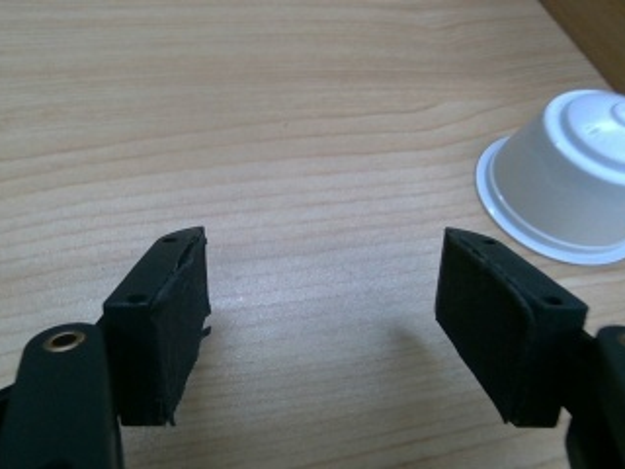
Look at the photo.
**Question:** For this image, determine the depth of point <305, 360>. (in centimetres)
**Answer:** 10.9 centimeters

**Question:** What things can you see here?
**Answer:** A white cup-shaped capsule, two black gripper fingers, a light wood-grain surface and a strip of darker brown in the top right corner.

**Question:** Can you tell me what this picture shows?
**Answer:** It shows an open black gripper over a light wooden surface, with a small white capsule lying upside down off to the right.

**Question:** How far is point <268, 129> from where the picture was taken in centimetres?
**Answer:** 14.9 centimeters

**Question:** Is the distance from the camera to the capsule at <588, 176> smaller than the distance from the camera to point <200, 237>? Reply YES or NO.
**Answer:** NO

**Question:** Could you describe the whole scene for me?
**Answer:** Two black gripper fingers reach in from the bottom left and bottom right, with an empty gap between them. Beneath them is a pale wood-grain surface, and a white, rimmed capsule sits on it at the right, partly cut off by the edge of the photo. A darker brown edge or panel shows in the top right corner.

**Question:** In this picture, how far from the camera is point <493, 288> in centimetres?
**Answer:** 7.6 centimeters

